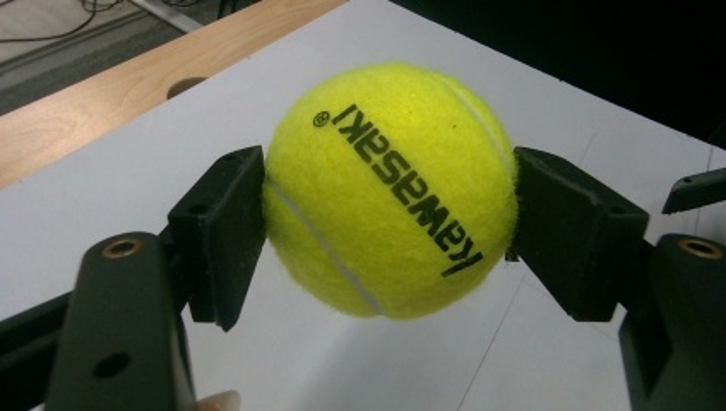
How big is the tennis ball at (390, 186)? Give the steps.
Actual size: about 6.8 cm
Opposite edges: (390, 64), (390, 317)
Size in the image = 317 - 64 = 253 px
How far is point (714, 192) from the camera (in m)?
0.21
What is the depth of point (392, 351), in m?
0.20
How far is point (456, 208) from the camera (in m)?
0.09
